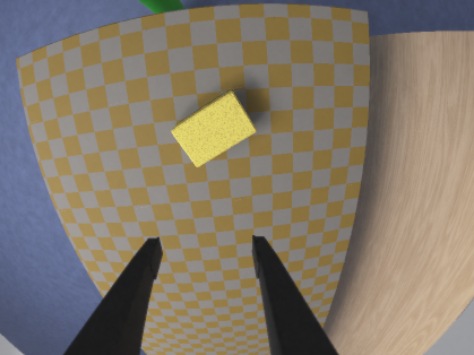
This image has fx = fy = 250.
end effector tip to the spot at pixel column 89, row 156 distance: 32.5 cm
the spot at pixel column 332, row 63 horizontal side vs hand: right
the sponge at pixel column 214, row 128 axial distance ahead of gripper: 21.4 cm
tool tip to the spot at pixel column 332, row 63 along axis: 25.0 cm
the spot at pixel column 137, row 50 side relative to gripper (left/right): left
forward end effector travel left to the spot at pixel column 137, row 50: 24.6 cm
